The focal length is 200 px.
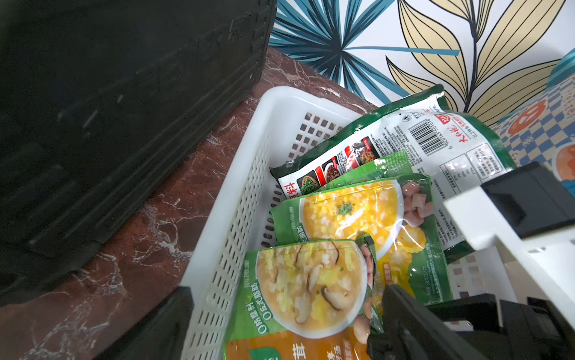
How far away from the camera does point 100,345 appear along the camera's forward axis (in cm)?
15.9

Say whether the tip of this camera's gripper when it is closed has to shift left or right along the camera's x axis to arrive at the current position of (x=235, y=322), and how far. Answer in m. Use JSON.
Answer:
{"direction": "left", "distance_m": 0.046}

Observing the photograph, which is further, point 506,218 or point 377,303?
point 377,303

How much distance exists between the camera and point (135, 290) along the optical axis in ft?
0.597

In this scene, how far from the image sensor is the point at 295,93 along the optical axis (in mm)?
221

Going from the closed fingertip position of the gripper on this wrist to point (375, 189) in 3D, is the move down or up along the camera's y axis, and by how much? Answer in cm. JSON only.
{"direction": "up", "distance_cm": 4.1}

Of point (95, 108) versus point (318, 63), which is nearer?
point (95, 108)

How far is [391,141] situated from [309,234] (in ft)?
0.425

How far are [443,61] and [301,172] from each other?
0.415 meters

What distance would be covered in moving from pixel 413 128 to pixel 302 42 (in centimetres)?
36.2

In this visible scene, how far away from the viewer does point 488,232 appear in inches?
4.24

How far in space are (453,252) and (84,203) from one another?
1.057 feet

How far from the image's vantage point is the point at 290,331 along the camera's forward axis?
0.168 metres

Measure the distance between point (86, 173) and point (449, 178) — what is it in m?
0.288

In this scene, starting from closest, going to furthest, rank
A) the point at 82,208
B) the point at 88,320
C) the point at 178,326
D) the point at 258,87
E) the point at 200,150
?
1. the point at 178,326
2. the point at 82,208
3. the point at 88,320
4. the point at 200,150
5. the point at 258,87

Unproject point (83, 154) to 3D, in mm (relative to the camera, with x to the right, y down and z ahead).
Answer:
(-123, -14, 121)

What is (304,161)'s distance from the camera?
0.221 m

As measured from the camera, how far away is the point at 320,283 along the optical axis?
0.568 ft

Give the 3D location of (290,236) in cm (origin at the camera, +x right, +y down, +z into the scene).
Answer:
(0.4, 5.6, 21.1)

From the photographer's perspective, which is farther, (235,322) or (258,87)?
(258,87)

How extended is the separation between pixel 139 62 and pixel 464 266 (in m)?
0.327

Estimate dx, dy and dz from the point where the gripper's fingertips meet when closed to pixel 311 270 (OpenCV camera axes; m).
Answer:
(0.022, 0.026, 0.085)

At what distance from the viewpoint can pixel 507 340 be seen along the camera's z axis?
0.102 meters

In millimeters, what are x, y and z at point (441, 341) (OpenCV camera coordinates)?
(48, 47, 62)

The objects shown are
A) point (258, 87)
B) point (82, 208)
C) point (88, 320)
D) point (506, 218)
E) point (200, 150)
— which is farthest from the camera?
point (258, 87)

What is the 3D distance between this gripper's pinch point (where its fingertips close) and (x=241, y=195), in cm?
7.5

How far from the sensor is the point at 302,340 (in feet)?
0.536
